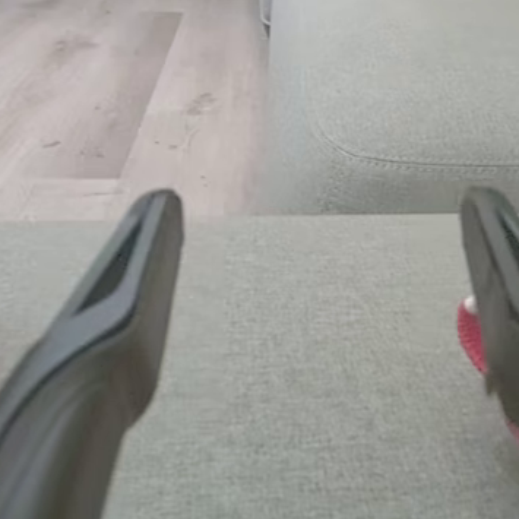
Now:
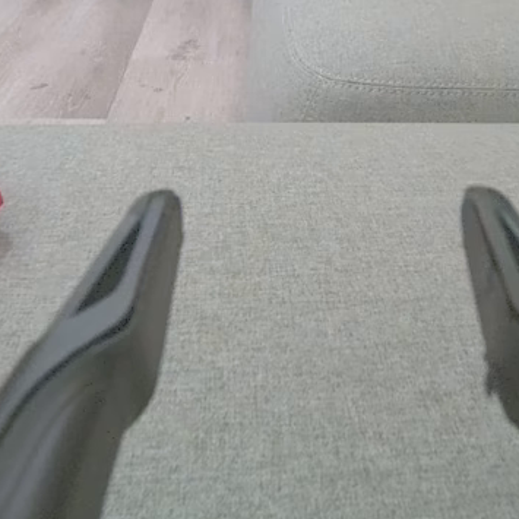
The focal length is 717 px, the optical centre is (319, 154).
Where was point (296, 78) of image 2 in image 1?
[318, 154]
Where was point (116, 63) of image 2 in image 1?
[130, 119]
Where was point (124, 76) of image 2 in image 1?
[138, 133]
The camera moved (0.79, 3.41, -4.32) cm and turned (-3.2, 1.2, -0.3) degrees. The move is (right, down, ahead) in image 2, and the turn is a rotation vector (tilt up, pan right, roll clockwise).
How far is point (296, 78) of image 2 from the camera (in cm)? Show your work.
Same point in image 1: (318, 154)
Lens distortion: small
Corrected for the turn = (318, 154) rotated by (3.2, -1.2, 0.3) degrees = (303, 114)
Parallax in y = 114 - 78 = 36 px
Pixels from centre = 114 - 154 = -40 px
Depth = (focal length · move down - pixels from centre · move ahead) / parallax = (717 · 3.41 - (-40) · (-4.32)) / 36 = (2444.97 - 172.8) / 36 = 2272.17 / 36 = 63.1 cm
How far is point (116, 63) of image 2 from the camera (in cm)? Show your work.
Same point in image 1: (130, 119)
Lens distortion: small
Corrected for the turn = (130, 119) rotated by (3.2, -1.2, 0.3) degrees = (113, 77)
Parallax in y = 77 - 63 = 14 px
Pixels from centre = 77 - 154 = -77 px
Depth = (focal length · move down - pixels from centre · move ahead) / parallax = (717 · 3.41 - (-77) · (-4.32)) / 14 = (2444.97 - 332.64) / 14 = 2112.33 / 14 = 150.9 cm
